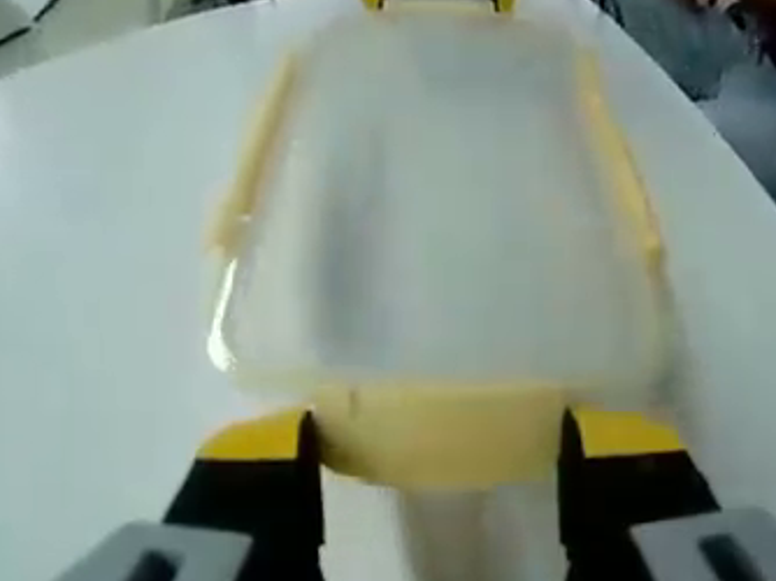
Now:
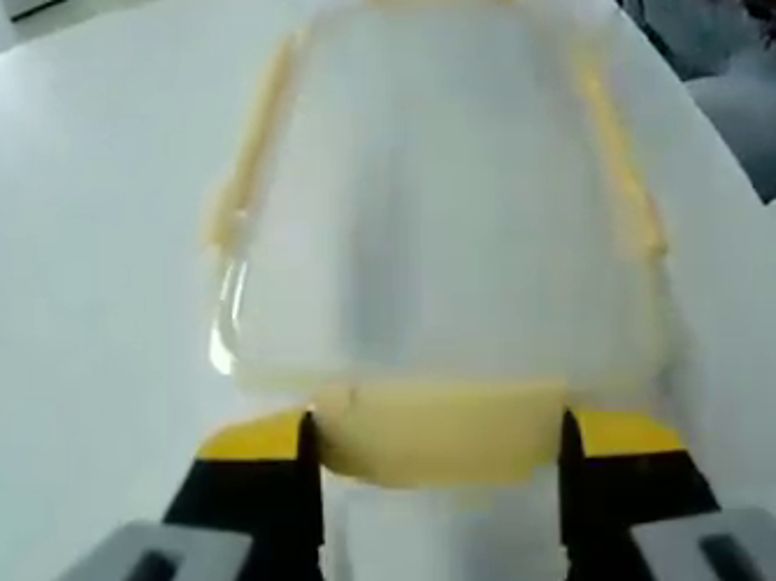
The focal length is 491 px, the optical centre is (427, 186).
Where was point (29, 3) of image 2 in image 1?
out of view
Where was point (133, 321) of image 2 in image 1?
[75, 488]
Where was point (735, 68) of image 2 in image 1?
[727, 88]
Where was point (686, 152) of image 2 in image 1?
[737, 223]
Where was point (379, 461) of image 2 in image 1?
moved
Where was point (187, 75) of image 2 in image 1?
[119, 142]
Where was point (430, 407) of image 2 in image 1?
moved
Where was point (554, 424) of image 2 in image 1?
on the gripper
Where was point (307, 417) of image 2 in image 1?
on the gripper
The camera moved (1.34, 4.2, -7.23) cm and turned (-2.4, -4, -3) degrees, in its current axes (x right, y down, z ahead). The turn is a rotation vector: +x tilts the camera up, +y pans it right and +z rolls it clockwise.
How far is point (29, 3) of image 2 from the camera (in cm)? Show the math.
In image 1: out of view, so can't triangulate
Depth by eye ≈ 280.6 cm
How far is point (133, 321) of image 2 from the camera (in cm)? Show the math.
In image 1: (75, 488)
Lens distortion: too large to triangulate
Depth by eye ≈ 22.8 cm
